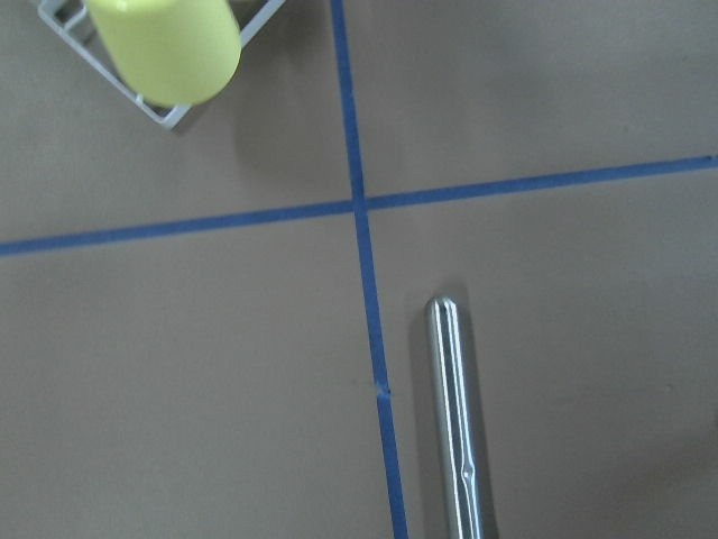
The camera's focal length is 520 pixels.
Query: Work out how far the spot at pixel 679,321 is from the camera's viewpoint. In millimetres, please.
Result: 382 mm.
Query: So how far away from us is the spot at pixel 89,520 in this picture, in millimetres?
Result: 374 mm.
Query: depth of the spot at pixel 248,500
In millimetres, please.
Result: 375 mm.
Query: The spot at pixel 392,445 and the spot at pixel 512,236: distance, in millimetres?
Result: 176 mm.
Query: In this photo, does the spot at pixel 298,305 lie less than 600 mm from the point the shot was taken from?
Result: Yes.
